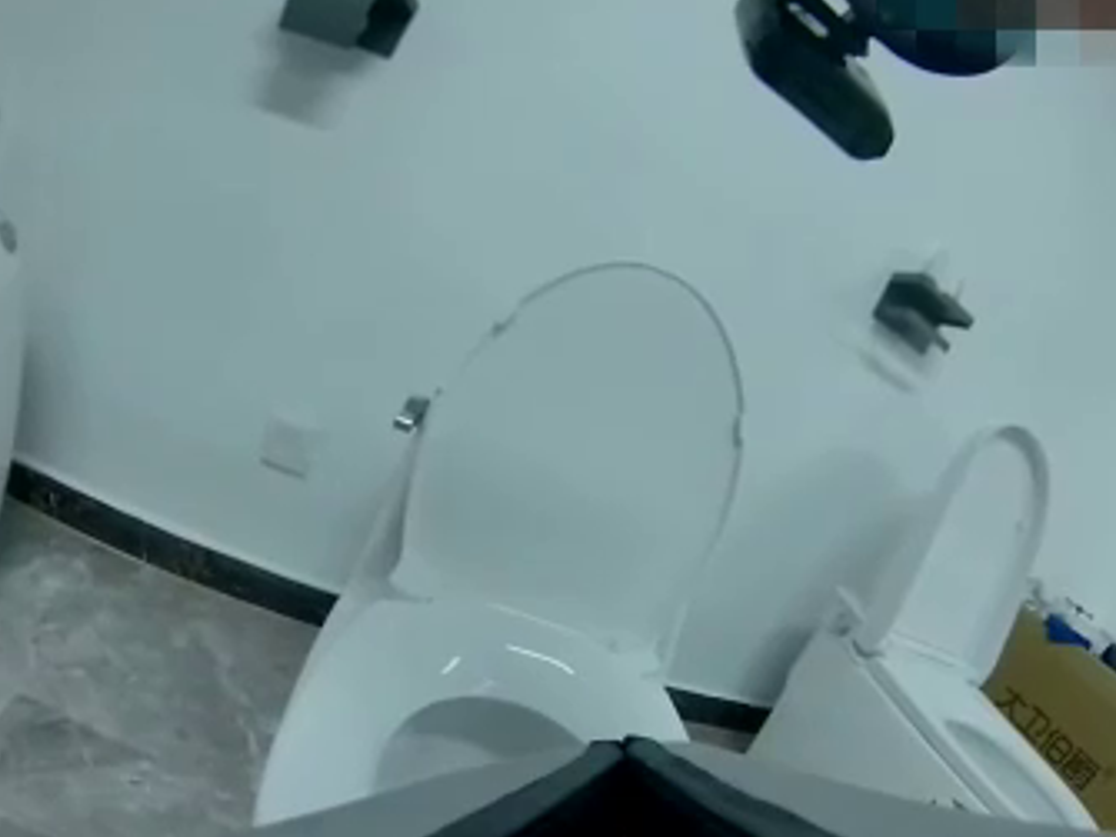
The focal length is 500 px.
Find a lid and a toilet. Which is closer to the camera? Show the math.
Lid: at (577, 455), depth: about 53.7 cm
Toilet: at (881, 705), depth: about 76.1 cm
Comparison: 53.7 < 76.1
Answer: lid
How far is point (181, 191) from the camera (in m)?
0.601
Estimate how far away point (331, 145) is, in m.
0.628
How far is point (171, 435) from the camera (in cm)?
73.6
